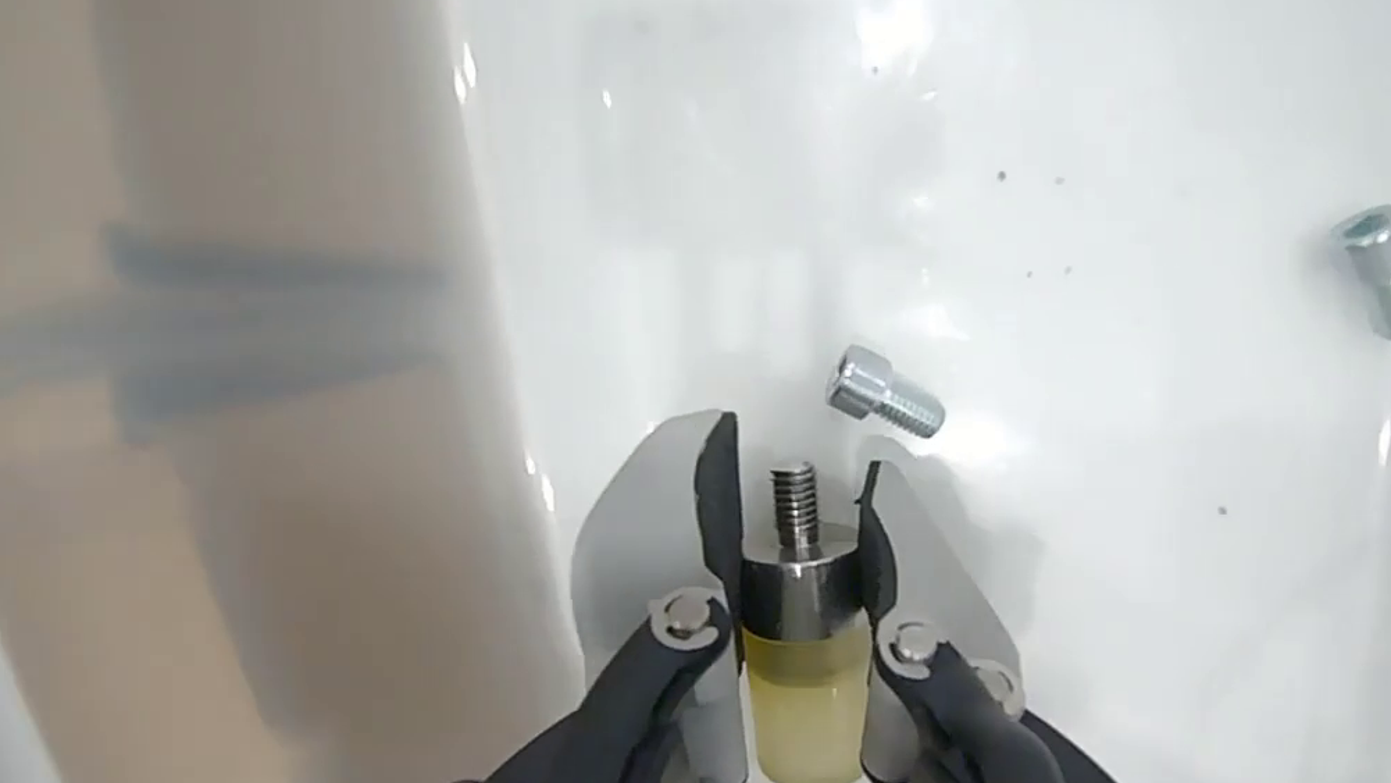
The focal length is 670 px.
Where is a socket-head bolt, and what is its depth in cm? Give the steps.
Position in the image: (884, 392)
Edge pixels: (835, 370), (943, 422)
Size in pixels = sqrt((943 - 835)**2 + (422 - 370)**2) = 120 px
Physical size ~ 2.3 cm
Depth = focal length * physical size / size in pixels = 670 * 2.3 / 120 = 12.8 cm
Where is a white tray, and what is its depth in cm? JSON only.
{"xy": [1179, 13], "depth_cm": 10.8}
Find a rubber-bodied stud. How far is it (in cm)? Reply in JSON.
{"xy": [794, 639], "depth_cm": 11.6}
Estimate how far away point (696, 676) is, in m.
0.087
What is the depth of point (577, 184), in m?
0.129
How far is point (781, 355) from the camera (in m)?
0.132
